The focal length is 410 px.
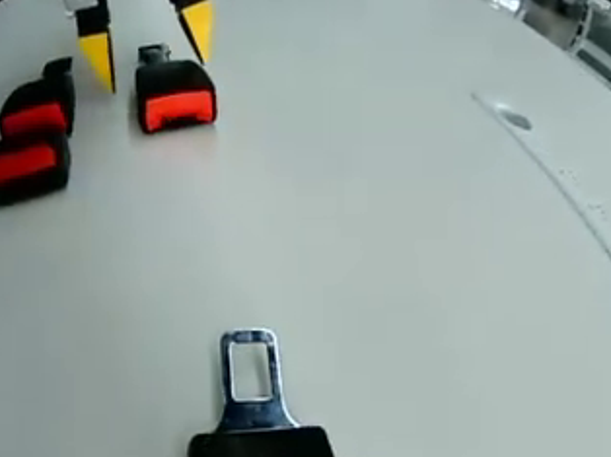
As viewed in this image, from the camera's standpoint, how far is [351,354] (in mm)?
169

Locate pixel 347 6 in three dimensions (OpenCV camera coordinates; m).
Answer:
(0.071, -0.329, 0.545)

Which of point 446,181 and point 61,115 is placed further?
point 446,181

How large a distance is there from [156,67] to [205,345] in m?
0.204

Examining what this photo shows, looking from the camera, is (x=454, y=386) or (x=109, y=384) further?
(x=454, y=386)

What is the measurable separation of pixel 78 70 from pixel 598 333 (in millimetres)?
448

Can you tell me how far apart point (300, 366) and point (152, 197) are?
4.78 inches

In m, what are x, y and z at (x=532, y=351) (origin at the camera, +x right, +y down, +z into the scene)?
(0.123, 0.058, 0.189)

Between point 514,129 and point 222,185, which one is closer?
point 222,185

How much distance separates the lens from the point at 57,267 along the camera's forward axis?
0.172 m

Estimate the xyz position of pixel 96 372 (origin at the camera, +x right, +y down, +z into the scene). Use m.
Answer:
(-0.083, 0.056, 0.142)

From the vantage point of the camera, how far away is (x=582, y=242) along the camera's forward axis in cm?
26.7

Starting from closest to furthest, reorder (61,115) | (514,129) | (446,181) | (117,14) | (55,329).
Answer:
(55,329)
(61,115)
(446,181)
(514,129)
(117,14)

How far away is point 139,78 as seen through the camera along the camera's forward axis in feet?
0.830

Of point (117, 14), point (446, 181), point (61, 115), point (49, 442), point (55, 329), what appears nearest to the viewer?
point (49, 442)

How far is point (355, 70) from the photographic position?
1.207ft

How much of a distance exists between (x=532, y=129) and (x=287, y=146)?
281 mm

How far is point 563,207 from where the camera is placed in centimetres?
29.1

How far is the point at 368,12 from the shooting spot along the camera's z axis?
0.540 metres

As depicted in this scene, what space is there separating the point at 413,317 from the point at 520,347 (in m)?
0.064

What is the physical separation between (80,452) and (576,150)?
49.9 cm

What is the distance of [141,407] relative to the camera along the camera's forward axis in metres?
0.136

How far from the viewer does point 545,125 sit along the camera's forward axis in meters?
0.402
